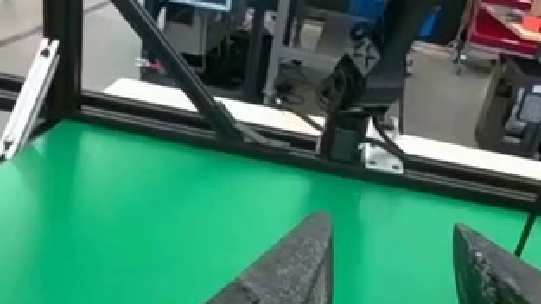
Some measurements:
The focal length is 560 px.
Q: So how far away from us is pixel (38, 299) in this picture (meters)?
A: Around 0.434 meters
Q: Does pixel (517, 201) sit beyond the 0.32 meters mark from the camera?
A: Yes
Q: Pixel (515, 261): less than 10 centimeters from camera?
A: Yes
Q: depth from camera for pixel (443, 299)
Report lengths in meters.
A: Around 0.498 meters
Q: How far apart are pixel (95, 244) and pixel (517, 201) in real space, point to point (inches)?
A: Around 19.0 inches
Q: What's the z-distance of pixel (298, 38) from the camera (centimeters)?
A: Around 290.0 centimeters
